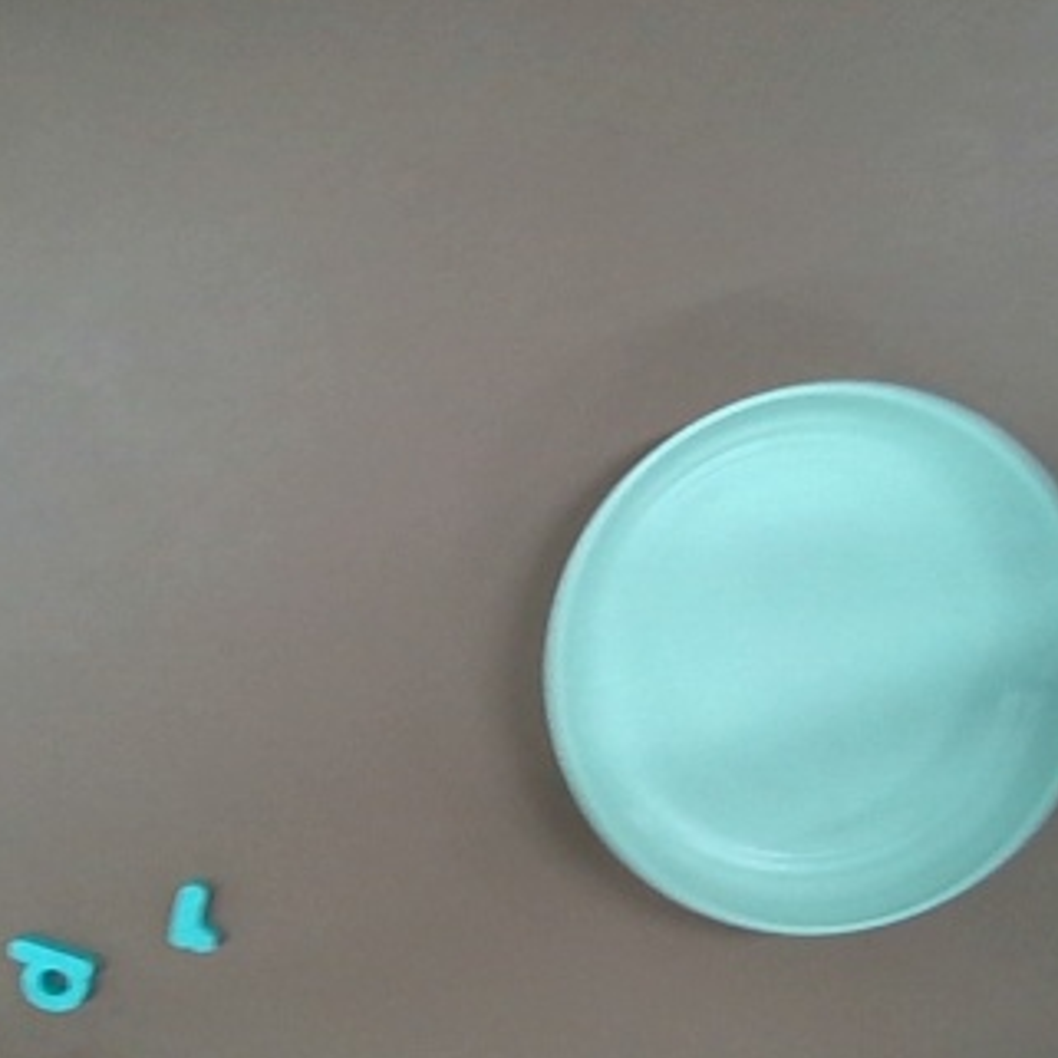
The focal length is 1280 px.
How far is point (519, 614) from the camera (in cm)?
47.0
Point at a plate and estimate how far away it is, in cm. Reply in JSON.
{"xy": [825, 647], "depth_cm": 47.2}
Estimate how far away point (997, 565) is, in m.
0.464
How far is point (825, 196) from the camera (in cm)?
44.6
